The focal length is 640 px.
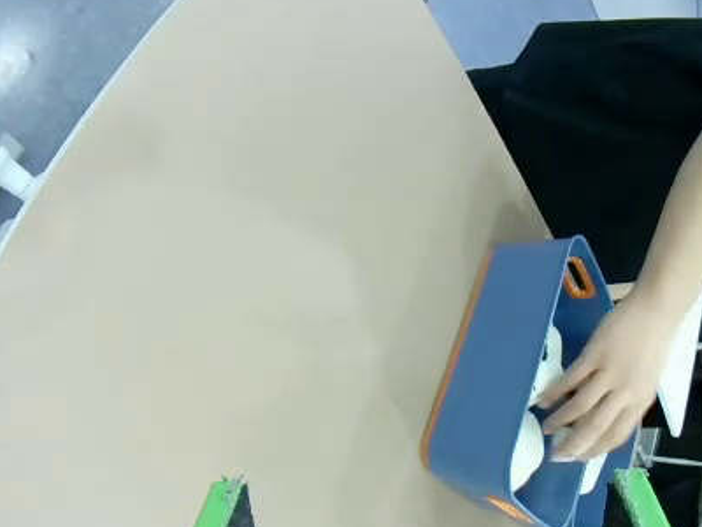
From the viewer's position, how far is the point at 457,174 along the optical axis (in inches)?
23.66

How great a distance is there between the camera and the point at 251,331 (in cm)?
41.2

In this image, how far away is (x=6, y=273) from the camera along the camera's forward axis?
286 millimetres

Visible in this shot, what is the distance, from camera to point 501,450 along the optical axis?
515 millimetres

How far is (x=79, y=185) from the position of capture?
319mm

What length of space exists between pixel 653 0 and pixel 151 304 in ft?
16.723

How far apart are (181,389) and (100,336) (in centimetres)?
6.4

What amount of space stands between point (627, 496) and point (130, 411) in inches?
11.47

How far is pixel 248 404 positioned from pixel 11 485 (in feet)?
0.551

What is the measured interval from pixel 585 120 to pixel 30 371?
0.624 metres

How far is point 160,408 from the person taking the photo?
0.355 meters

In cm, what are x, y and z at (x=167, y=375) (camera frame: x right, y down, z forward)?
(-10.9, 6.3, 36.1)

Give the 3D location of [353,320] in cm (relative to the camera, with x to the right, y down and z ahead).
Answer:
(0.2, 4.4, 49.0)

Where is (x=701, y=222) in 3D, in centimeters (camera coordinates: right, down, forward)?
(31.8, -4.3, 52.2)

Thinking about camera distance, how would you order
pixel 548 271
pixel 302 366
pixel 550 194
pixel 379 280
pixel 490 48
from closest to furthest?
pixel 302 366, pixel 379 280, pixel 548 271, pixel 550 194, pixel 490 48

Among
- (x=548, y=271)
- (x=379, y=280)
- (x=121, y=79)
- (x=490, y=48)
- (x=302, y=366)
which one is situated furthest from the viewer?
(x=490, y=48)

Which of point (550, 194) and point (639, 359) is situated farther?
point (550, 194)

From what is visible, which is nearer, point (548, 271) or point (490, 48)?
point (548, 271)

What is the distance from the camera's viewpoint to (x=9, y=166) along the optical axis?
102.5cm

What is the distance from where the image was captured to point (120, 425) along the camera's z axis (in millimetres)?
334

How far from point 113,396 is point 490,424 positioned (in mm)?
332

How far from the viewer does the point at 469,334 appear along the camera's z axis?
1.987 ft

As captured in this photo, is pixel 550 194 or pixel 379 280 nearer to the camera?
pixel 379 280
